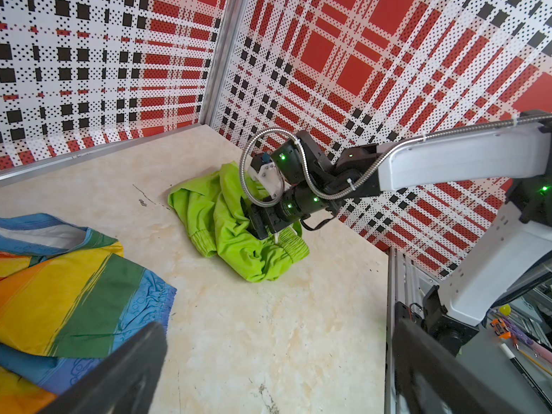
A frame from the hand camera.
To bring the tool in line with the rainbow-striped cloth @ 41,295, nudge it left.
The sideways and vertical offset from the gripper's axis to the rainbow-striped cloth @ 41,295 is 266 millimeters left and 124 millimeters down.
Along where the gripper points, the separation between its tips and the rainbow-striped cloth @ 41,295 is 137 millimeters.
